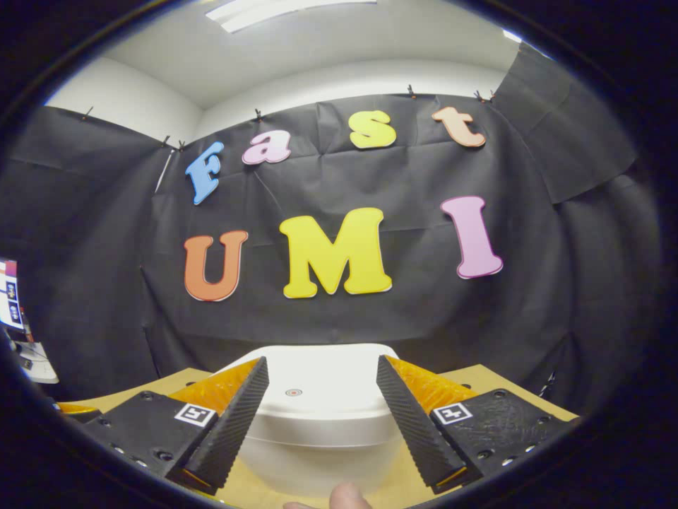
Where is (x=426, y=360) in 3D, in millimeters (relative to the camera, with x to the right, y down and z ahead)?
(285, 374, 592)

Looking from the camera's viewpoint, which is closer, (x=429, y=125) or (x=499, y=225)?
(x=499, y=225)

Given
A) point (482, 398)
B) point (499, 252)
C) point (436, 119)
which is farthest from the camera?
point (436, 119)

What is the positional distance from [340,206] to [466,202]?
0.43 meters

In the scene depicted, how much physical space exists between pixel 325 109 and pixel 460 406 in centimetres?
113.7

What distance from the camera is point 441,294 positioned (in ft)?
2.01

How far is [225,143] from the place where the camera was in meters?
0.90

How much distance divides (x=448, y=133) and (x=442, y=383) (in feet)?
3.09

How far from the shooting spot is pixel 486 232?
0.60m

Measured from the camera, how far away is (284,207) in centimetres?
76.0

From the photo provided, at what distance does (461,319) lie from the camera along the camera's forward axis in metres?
0.59

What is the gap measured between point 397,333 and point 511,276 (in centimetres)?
43.8

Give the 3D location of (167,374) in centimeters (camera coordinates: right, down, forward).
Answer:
(-78.9, 62.9, 65.5)

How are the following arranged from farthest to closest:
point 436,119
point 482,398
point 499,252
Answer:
point 436,119 > point 499,252 > point 482,398

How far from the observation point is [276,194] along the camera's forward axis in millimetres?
778

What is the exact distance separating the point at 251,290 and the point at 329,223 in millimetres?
373

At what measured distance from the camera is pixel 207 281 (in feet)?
2.43

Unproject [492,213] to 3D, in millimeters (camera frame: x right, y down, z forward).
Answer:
(515, -160, 606)

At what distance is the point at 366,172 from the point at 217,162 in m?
0.71

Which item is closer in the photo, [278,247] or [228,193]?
[278,247]

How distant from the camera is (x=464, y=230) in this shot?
0.62 metres

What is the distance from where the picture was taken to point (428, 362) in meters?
0.59

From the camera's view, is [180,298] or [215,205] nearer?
[180,298]
